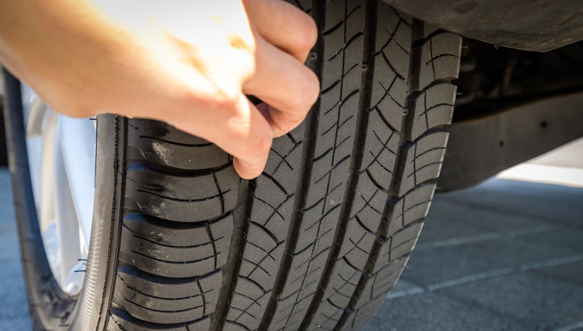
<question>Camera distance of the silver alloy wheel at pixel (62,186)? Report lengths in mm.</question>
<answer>approx. 511 millimeters</answer>
